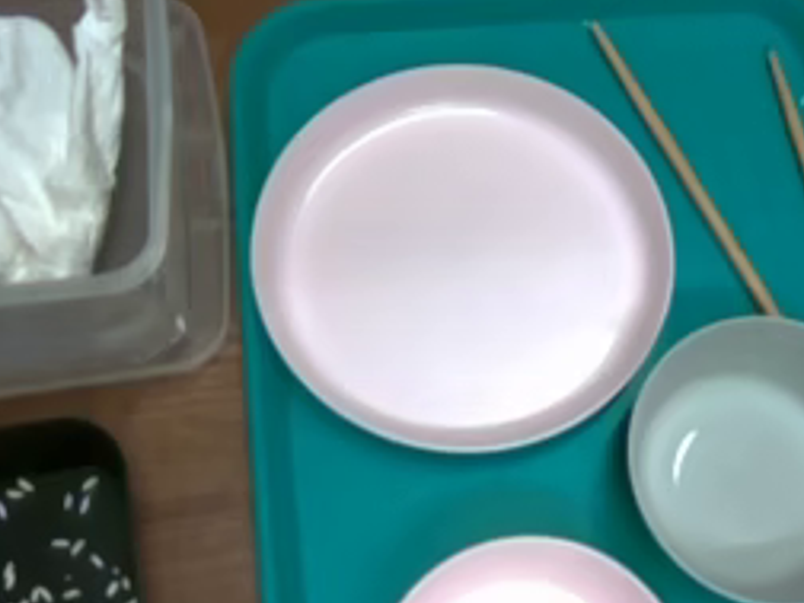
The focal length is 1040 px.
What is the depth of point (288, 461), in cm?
43.9
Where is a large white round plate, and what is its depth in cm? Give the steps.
Location: (461, 228)
Endpoints: (253, 260), (671, 260)
Apparent size = 671 - 253 = 418 px
True size ~ 18.5 cm
Distance = focal length * true size / apparent size = 1040 * 18.5 / 418 = 46.0 cm
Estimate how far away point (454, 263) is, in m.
0.47
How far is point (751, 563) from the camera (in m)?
0.44
